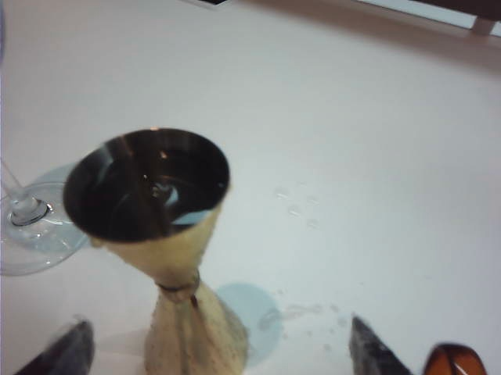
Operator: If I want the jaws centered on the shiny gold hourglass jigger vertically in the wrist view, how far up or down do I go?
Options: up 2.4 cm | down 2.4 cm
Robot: up 2.4 cm
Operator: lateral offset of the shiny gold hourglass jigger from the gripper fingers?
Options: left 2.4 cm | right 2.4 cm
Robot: left 2.4 cm
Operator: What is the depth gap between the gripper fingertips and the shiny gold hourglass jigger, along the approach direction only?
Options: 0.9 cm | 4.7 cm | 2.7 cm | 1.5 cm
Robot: 2.7 cm
